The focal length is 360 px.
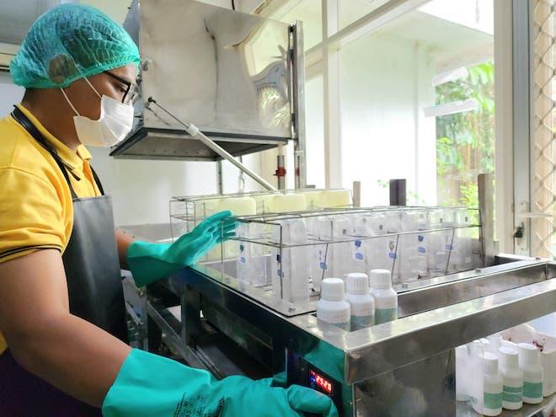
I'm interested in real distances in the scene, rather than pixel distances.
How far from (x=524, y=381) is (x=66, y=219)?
3.40 ft

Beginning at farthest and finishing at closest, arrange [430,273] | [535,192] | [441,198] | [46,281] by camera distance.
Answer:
[441,198]
[535,192]
[430,273]
[46,281]

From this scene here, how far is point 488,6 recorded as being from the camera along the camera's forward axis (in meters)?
1.77

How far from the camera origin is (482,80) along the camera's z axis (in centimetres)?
206

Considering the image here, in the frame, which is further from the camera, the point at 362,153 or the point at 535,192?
the point at 362,153

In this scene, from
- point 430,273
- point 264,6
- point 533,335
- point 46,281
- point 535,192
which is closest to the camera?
point 46,281

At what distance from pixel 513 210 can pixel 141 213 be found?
2.44 meters

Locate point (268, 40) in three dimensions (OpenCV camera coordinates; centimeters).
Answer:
(-5, -89, 192)

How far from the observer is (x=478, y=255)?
1.09 meters

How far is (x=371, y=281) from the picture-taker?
0.71 metres

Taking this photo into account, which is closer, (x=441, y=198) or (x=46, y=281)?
(x=46, y=281)

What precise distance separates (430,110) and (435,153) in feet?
1.51

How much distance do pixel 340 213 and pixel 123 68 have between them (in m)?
0.71

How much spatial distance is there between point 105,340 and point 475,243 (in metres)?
1.02

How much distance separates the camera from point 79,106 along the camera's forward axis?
924 mm

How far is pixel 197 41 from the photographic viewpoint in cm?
172

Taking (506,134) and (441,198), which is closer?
(506,134)

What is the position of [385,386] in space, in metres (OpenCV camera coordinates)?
(0.17, 0.28, 0.56)

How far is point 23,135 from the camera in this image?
2.55 feet

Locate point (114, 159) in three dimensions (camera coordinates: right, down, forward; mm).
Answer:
(-1237, -371, 2729)

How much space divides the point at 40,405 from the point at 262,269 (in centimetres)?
63

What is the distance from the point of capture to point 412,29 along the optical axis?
2.93 m

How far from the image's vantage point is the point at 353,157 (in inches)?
120
